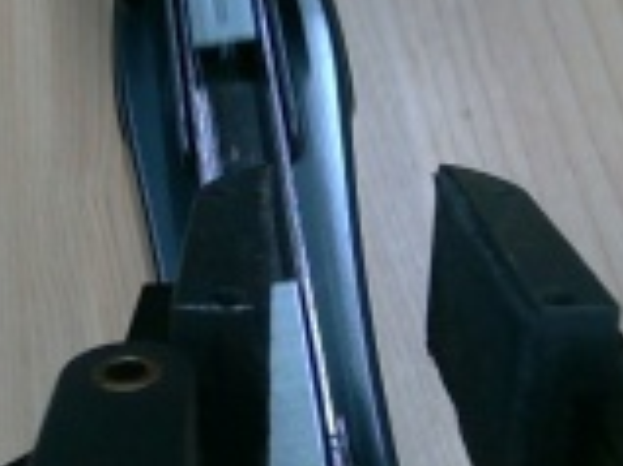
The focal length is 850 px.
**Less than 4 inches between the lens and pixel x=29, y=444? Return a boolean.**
False

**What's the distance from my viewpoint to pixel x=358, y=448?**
6.2 inches.

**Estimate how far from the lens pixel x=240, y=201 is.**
3.7 inches.

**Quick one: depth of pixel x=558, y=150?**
7.7 inches.

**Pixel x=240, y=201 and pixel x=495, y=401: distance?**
1.3 inches.

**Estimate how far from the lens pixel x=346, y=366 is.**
6.4 inches.

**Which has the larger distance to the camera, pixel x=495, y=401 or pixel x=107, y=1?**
Pixel x=107, y=1.

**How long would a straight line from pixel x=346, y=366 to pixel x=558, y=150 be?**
3.0 inches.

